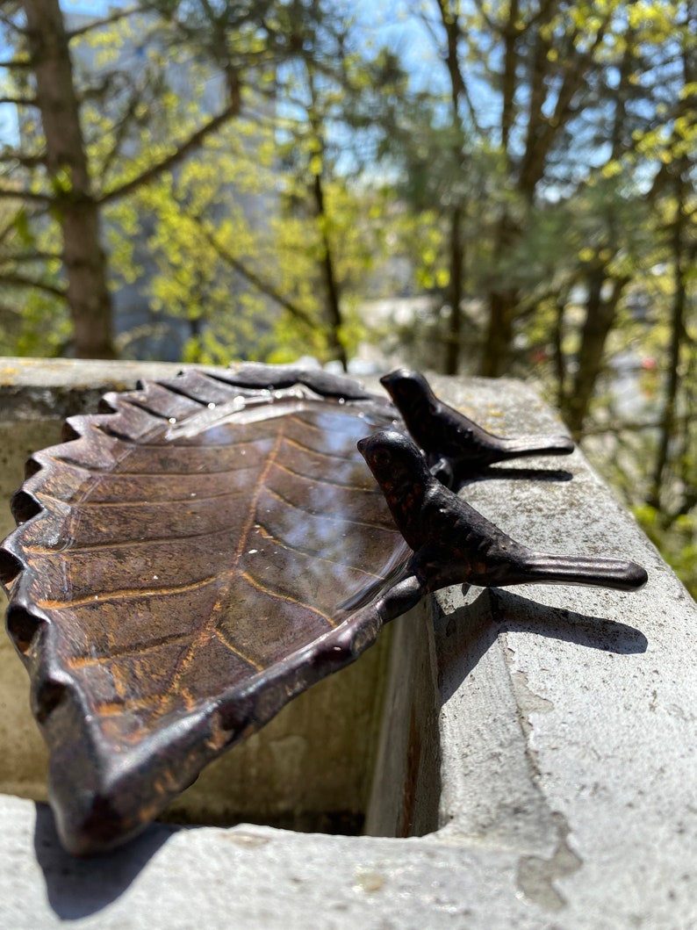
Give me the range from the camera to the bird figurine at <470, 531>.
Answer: The scene depth at the bird figurine at <470, 531> is 0.281 m.
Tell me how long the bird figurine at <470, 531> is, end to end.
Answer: The actual length of the bird figurine at <470, 531> is close to 0.085 m.
